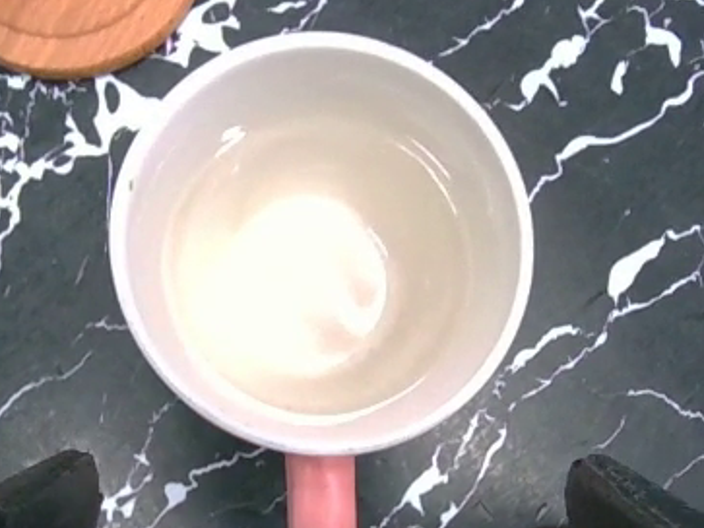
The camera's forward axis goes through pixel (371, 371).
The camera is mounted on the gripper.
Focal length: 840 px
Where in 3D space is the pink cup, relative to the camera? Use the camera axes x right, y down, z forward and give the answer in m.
[-0.006, -0.058, 0.168]
